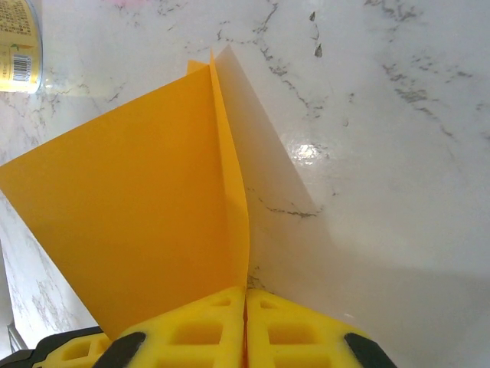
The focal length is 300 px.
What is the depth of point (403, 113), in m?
0.075
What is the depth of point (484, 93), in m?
0.064
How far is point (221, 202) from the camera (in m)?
0.120
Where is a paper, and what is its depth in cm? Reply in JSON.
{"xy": [132, 199], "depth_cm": 10.5}
